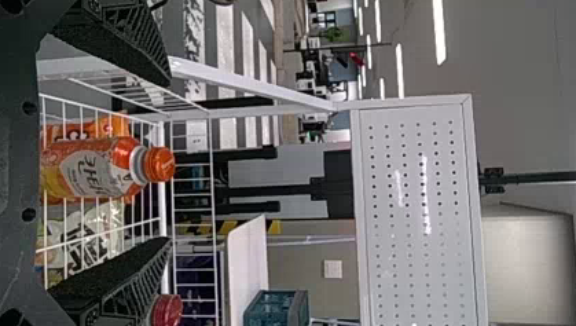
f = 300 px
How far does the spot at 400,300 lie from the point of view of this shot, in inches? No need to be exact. Approximately 19 in
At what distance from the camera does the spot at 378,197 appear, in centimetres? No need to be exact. Approximately 48 cm
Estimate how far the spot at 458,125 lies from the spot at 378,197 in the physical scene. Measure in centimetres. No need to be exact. Approximately 17 cm
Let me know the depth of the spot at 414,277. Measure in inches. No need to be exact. Approximately 19 in
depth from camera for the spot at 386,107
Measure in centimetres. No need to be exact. Approximately 48 cm
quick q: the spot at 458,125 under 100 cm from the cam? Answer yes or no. Yes
